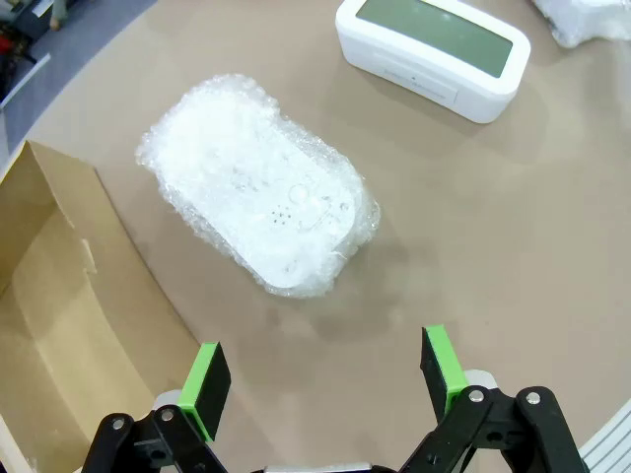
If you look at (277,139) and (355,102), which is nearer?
(277,139)

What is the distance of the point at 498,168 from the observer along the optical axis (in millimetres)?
237

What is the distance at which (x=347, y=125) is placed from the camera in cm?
25.8

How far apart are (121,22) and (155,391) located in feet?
6.819

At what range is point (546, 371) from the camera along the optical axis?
0.216 m

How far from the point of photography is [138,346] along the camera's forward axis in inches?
7.56

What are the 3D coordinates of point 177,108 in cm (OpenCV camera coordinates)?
(-9.1, -8.6, 20.8)

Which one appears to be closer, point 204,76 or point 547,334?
point 547,334

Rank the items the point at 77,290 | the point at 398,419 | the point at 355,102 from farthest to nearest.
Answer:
the point at 77,290
the point at 355,102
the point at 398,419

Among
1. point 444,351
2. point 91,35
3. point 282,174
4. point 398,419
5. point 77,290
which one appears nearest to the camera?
point 444,351

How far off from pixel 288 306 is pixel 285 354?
0.114ft

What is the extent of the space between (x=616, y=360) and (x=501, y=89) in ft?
0.754

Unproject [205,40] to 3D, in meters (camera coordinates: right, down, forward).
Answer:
(-0.106, -0.189, 0.288)

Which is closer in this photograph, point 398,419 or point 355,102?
point 398,419

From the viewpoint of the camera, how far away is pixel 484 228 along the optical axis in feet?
0.770

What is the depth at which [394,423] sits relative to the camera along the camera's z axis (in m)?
0.231

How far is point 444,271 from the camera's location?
237mm

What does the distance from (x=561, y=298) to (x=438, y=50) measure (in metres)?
0.196

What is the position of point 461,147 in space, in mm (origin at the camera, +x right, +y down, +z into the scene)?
(105, -70, 243)

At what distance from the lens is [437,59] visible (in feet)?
0.672

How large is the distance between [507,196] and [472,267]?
5.9cm

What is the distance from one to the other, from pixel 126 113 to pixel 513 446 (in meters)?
0.370

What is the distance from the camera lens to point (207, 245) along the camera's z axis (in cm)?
26.6
